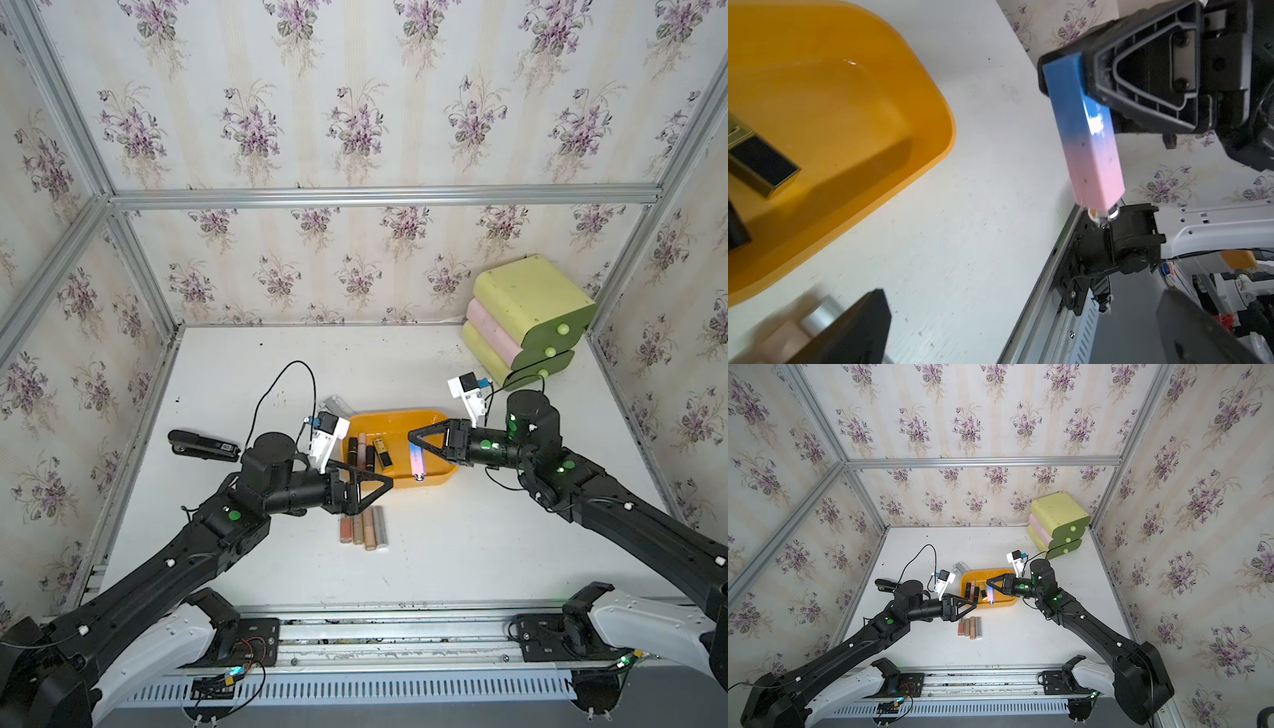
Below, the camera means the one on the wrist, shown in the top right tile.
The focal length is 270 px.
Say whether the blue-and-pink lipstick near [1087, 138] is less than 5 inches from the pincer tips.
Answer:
yep
